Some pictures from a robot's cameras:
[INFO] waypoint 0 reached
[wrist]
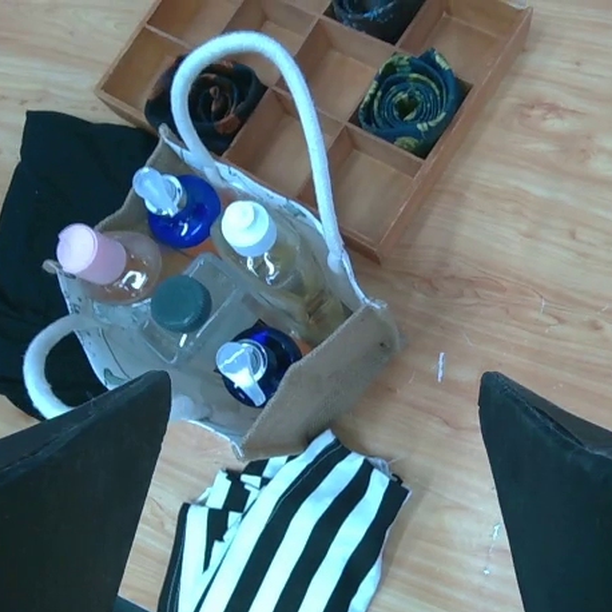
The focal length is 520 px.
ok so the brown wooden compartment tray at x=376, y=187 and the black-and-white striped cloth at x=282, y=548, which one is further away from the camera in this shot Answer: brown wooden compartment tray
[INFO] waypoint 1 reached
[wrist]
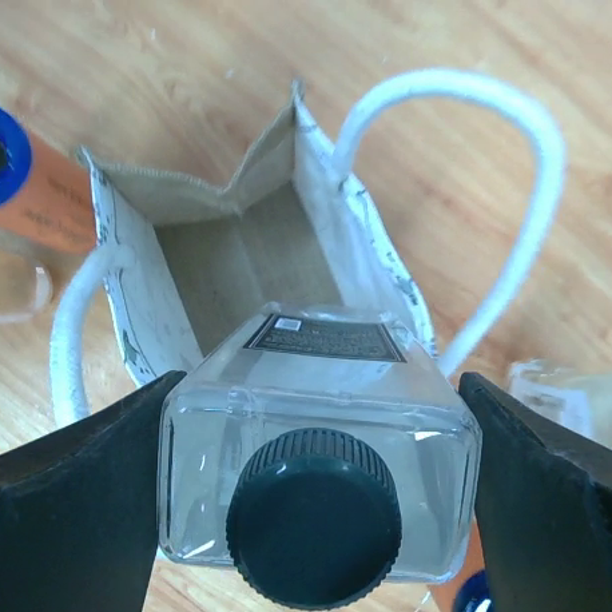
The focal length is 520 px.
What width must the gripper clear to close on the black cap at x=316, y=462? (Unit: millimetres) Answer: 30
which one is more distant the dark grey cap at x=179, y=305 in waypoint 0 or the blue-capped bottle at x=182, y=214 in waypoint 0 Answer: blue-capped bottle
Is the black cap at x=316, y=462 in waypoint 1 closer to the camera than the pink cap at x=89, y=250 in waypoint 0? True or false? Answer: True.
